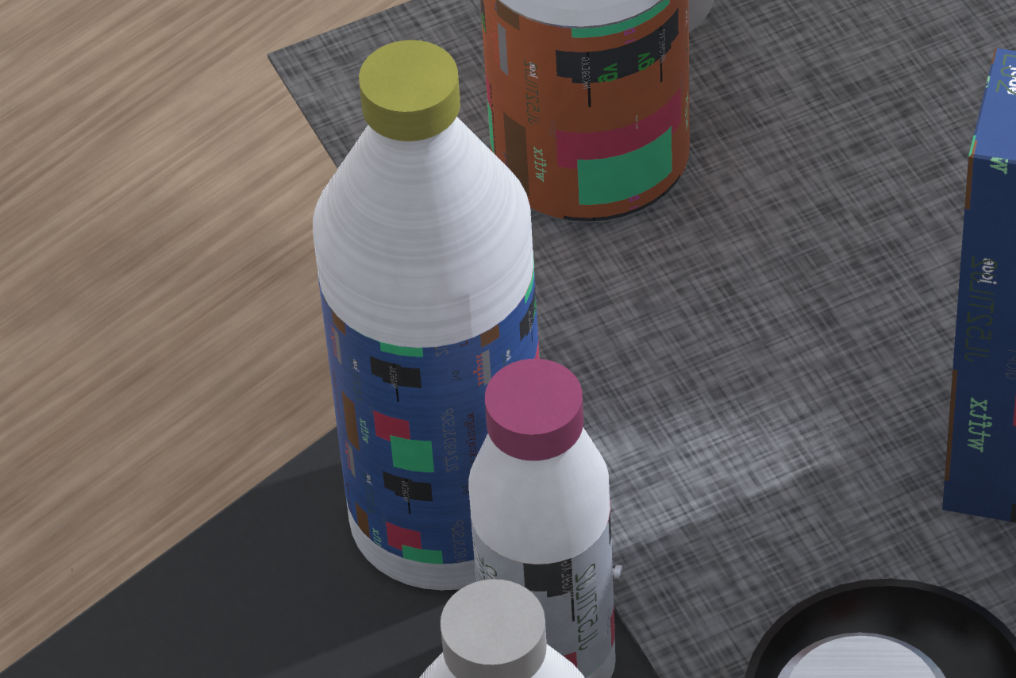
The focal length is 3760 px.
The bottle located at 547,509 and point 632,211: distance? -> about 0.23 m
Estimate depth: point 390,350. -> about 1.18 m
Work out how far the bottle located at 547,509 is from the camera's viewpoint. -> about 1.17 m
